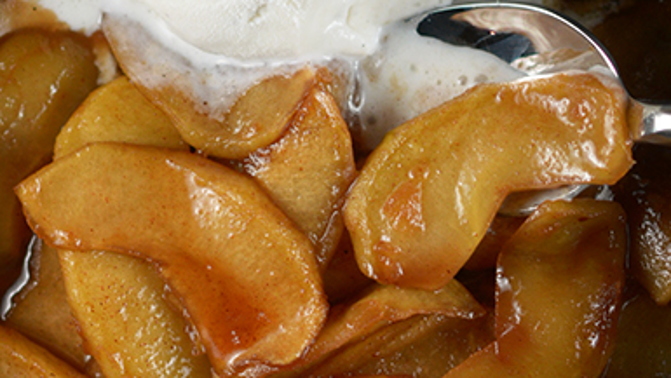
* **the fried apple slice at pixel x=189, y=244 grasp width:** 0.019 m.
